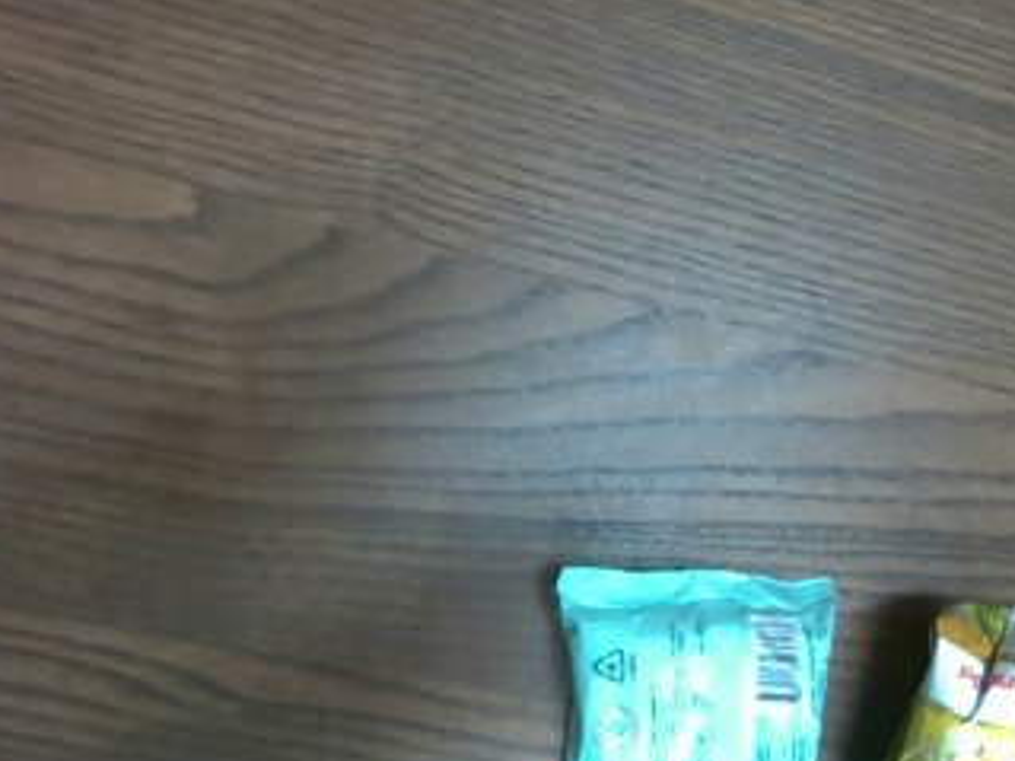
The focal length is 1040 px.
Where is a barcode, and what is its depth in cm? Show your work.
Pixel: (774, 632)
Edge pixels: (779, 619), (779, 702)
Size in the image = 702 − 619 = 83 px
True size ≈ 2.3 cm
Distance = focal length × true size / size in the image = 1040 × 2.3 / 83 = 28.8 cm
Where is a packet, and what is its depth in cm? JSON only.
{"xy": [698, 644], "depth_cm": 28.9}
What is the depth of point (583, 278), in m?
0.303
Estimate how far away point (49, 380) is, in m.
0.277
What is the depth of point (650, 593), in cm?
30.0
